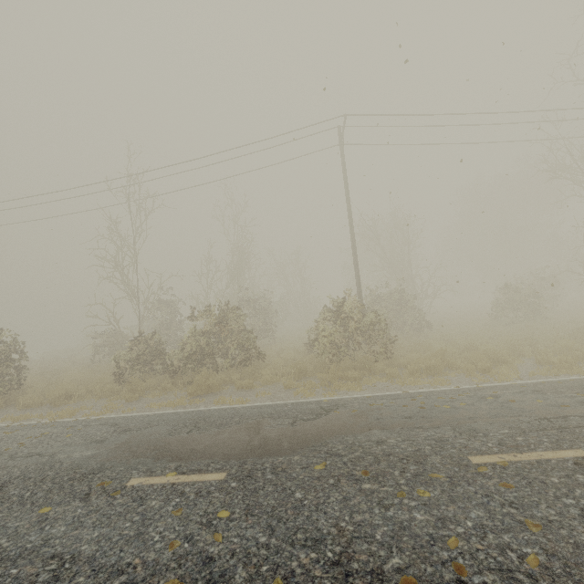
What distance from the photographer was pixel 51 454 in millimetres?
5770

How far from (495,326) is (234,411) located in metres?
17.9

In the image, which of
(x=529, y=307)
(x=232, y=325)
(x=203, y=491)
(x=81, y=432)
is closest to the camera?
(x=203, y=491)

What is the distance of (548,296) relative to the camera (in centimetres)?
2161

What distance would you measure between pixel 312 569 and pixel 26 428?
9.10 metres

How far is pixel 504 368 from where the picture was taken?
356 inches

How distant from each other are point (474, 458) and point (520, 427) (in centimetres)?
146

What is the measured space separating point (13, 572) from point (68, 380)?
1388 cm

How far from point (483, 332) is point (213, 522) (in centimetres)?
1565

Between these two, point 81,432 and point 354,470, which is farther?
point 81,432

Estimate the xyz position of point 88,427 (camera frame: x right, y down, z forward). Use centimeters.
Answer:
(-513, 341, 734)

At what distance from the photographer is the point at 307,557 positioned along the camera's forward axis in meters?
2.78

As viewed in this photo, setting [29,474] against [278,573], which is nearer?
[278,573]

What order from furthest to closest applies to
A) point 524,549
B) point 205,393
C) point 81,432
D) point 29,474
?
point 205,393 → point 81,432 → point 29,474 → point 524,549

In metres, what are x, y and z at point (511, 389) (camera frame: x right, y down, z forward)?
(5.17, 2.29, 6.88)

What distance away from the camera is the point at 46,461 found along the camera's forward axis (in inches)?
216

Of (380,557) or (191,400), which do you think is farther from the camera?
(191,400)

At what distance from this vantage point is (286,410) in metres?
7.06

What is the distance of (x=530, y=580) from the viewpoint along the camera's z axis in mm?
2350

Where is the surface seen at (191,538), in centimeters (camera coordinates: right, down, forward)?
(-109, 268, 317)

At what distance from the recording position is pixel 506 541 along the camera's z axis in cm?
272

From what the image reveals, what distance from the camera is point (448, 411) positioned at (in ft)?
19.1
